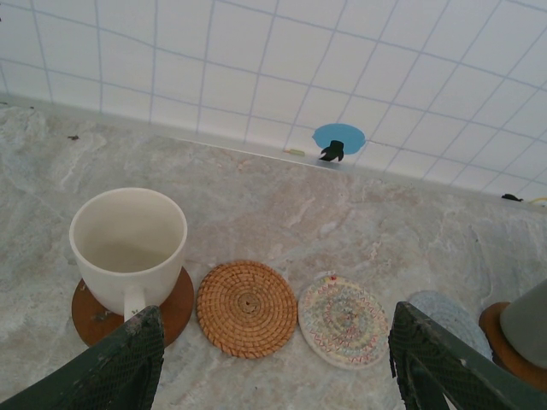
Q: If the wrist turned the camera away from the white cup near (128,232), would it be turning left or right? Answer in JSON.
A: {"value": "right"}
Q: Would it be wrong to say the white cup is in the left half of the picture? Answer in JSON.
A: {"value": "no"}
